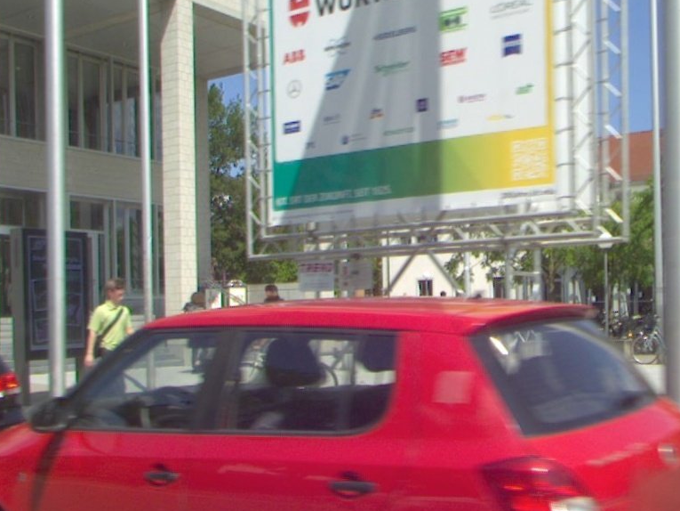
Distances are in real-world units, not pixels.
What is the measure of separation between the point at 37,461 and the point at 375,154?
4489mm

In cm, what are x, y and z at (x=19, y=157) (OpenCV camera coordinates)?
(-879, -257, 2536)

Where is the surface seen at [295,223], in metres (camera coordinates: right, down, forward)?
(-0.39, -0.28, 8.32)

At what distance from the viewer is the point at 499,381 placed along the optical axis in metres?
2.76

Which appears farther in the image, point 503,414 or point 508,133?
point 508,133

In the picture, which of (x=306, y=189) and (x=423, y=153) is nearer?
(x=423, y=153)

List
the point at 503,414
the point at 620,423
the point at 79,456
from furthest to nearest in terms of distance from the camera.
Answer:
the point at 79,456, the point at 620,423, the point at 503,414

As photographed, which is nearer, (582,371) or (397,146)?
(582,371)

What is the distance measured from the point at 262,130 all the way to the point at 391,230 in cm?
179

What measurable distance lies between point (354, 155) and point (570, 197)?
196 cm

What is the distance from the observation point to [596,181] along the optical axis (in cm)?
648

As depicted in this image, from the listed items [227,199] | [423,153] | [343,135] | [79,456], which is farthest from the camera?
[227,199]

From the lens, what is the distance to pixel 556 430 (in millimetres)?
2759

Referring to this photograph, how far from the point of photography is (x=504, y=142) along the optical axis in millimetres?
6970

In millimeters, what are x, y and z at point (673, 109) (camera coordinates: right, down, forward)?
(1718, -726, 4403)

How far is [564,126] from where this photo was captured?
7338 mm

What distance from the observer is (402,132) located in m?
7.59

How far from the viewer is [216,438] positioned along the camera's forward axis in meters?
3.35

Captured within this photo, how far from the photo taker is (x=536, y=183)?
22.3ft

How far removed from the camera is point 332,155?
26.5ft

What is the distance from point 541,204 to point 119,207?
23.1 metres

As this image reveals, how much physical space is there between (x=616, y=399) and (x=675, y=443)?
1.84ft

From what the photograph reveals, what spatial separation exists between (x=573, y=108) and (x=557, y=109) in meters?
0.14
